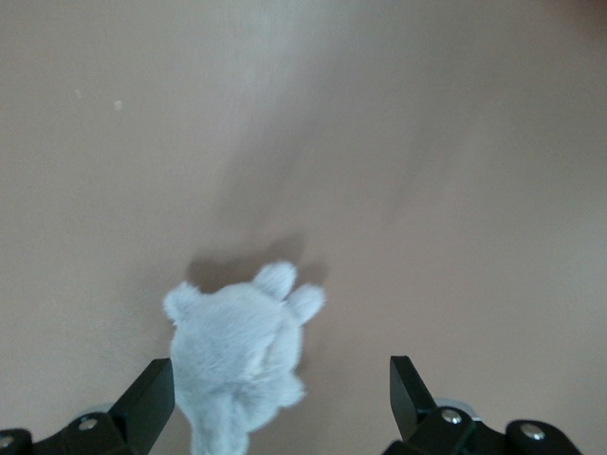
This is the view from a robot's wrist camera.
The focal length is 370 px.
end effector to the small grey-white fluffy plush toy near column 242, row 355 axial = 4 cm.
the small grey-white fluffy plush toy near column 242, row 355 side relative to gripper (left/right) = Left.
